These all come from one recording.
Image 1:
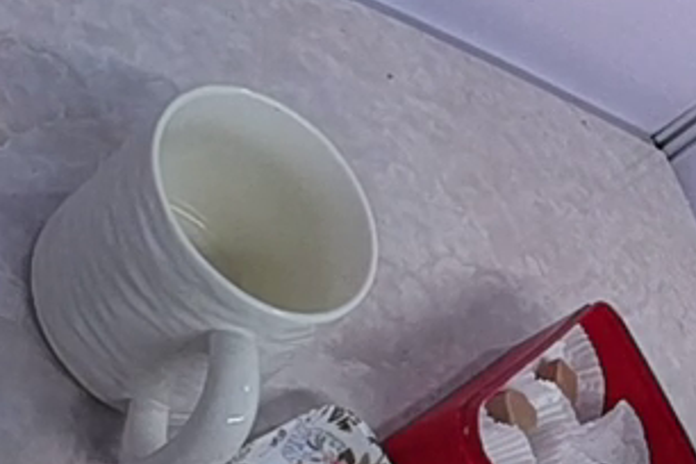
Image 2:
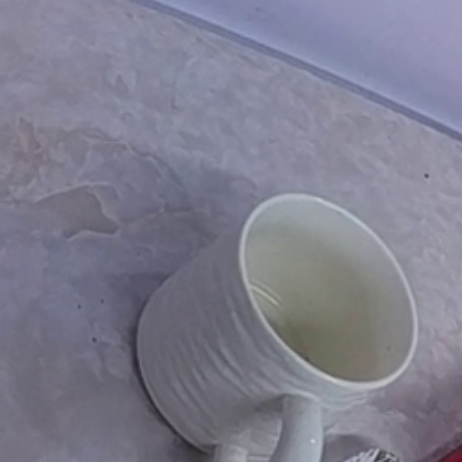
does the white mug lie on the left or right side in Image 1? left
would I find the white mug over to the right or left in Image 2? right
